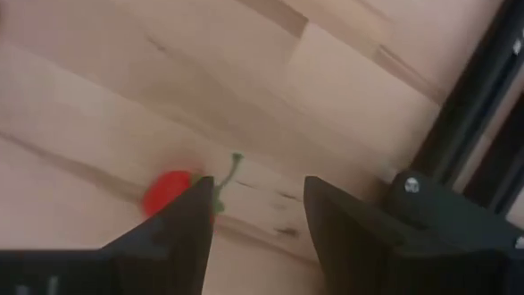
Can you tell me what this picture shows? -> Two dark gripper fingers are over a pale wooden surface with a rounded red object with a green stem-like part by the left finger, and black bars run along the right side.
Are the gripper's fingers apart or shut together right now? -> Apart, so it's open
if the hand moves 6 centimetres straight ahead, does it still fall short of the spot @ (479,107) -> yes
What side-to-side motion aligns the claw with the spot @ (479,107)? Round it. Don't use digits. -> right sixteen centimetres
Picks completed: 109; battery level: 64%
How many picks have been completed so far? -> 109 picks have been completed.
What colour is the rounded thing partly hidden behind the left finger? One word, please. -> Red
